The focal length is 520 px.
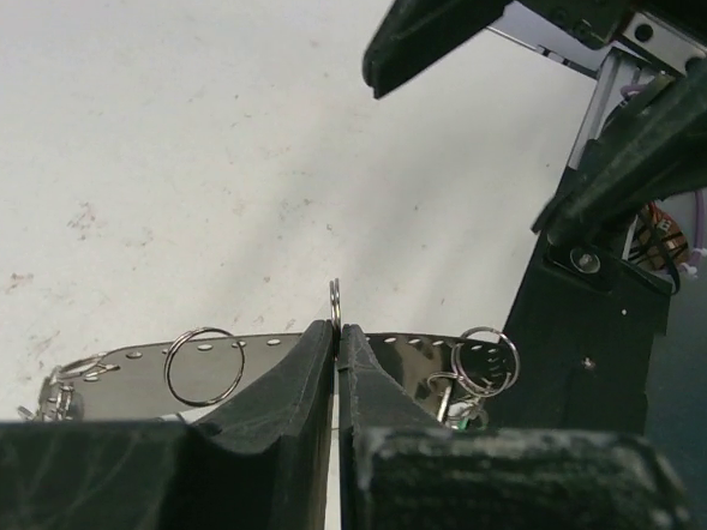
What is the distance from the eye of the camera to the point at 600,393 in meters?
0.423

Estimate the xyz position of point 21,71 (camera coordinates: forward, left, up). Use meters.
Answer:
(0.504, 0.323, 0.188)

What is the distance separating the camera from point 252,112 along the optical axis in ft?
1.734

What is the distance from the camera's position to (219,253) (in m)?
0.434

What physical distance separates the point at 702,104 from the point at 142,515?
137 millimetres

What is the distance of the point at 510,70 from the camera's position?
648 millimetres

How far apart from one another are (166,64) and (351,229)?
0.898ft

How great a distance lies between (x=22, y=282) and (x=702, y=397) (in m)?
0.565

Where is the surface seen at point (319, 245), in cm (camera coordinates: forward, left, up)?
(45.6, 2.9, 1.7)

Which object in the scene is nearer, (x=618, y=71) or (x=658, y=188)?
(x=658, y=188)

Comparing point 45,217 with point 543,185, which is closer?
point 45,217

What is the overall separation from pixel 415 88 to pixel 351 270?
0.264 metres

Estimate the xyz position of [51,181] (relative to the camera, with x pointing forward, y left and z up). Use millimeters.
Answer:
(443, 259, 71)

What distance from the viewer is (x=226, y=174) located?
48.0 cm

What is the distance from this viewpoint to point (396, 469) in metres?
0.031

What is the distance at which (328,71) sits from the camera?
1.912 ft

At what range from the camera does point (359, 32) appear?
63.1 centimetres

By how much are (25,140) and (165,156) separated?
0.394ft

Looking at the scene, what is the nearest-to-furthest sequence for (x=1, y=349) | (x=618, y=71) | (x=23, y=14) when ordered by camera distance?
(x=1, y=349) < (x=23, y=14) < (x=618, y=71)

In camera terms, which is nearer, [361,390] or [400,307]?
[361,390]

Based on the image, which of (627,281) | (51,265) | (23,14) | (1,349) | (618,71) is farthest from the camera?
(618,71)

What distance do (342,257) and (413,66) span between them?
0.965ft

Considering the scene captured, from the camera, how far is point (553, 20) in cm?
18.2
